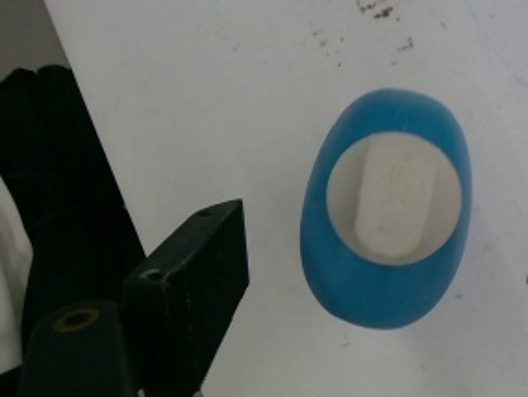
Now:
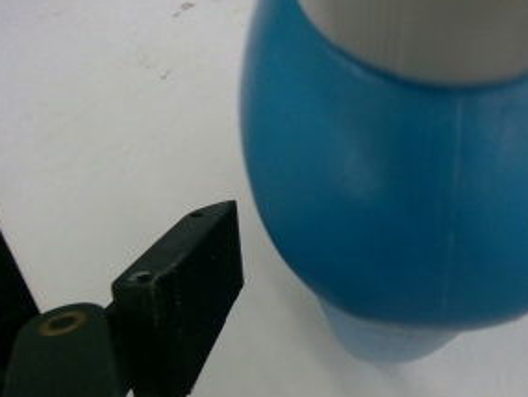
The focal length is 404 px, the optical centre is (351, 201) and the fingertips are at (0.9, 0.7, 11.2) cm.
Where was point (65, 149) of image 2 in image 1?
[153, 97]
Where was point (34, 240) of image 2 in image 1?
[129, 166]
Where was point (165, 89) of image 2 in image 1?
[234, 61]
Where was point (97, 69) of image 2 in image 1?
[182, 31]
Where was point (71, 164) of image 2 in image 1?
[157, 111]
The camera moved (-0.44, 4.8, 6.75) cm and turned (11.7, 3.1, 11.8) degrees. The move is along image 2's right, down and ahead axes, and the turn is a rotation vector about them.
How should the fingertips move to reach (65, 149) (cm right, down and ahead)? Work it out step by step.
Match in image 1: (153, 97)
Lens distortion: small
Without the rotation = (153, 97) rotated by (-11.7, -3.1, -11.8) degrees = (121, 224)
Shift in y = 224 − 149 = 75 px
Pixels from centre = 224 − 201 = 23 px
Depth = (focal length × move down − pixels from centre × move ahead) / shift = (404 × 4.8 − 23 × 6.75) / 75 = (1939.2 − 155.25) / 75 = 1783.95 / 75 = 23.8 cm
Right of the camera = (x − centre x) × depth / focal length = (65 − 351) × 23.8 / 404 = -16.8 cm
Down from the camera = (y − centre y) × depth / focal length = (149 − 201) × 23.8 / 404 = -3.1 cm
From the fingertips = (right, down, depth) − fingertips = (-16.8, -3.1, 23.8) − (0.9, 0.7, 11.2) = (-17.7, -3.8, 12.6) cm
If I closed now, would that point be between the fingertips? no
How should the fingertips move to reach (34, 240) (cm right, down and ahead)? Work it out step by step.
Match in image 1: (129, 166)
Lens distortion: small
Without the rotation = (129, 166) rotated by (-11.7, -3.1, -11.8) degrees = (102, 299)
Shift in x = 102 − 34 = 68 px
Pixels from centre = 102 − 351 = -249 px
Depth = (focal length × move right − pixels from centre × move ahead) / shift = (404 × (-0.44) − (-249) × 6.75) / 68 = (-177.76 − (-1680.75)) / 68 = 1502.99 / 68 = 22.1 cm
Right of the camera ≈ -17.5 cm
Down from the camera ≈ 2.1 cm
From the fingertips = (right, down, depth) − fingertips = (-17.5, 2.1, 22.1) − (0.9, 0.7, 11.2) = (-18.4, 1.4, 10.9) cm
If I closed now, would that point be between the fingertips? no
